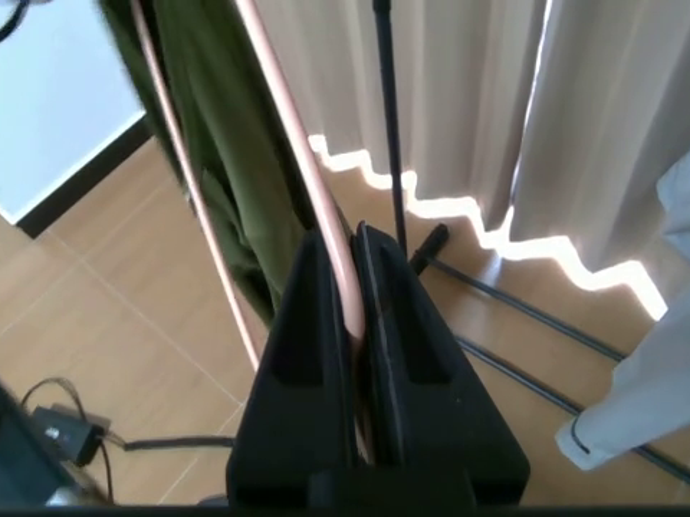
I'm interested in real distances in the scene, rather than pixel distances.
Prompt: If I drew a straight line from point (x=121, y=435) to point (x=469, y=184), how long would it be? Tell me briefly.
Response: About 43.7 inches apart.

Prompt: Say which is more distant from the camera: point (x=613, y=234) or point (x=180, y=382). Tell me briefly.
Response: The farther one is point (x=180, y=382).

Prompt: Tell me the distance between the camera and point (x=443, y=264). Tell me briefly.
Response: Maybe 48.4 inches.

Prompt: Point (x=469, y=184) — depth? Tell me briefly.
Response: Point (x=469, y=184) sits about 48.9 inches away.

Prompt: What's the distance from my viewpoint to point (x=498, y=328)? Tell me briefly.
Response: That's 44.8 inches.

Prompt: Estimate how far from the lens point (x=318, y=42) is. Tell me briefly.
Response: The depth is 43.1 inches.

